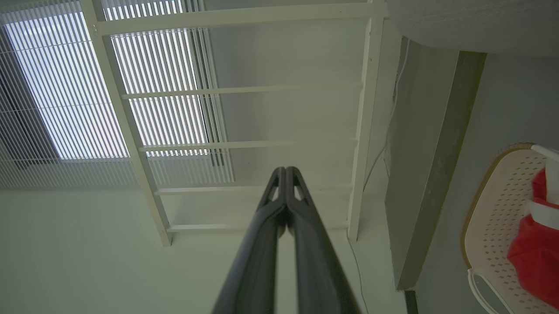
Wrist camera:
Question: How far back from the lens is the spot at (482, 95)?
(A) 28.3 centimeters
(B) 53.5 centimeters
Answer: (B)

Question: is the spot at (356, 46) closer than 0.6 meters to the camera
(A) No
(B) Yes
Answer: (A)

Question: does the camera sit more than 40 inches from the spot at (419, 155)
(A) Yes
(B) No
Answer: (B)

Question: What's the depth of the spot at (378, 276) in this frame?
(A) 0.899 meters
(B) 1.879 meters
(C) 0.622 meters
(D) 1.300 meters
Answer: (A)

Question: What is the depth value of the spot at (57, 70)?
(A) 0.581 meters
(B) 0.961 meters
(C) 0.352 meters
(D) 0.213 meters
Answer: (B)

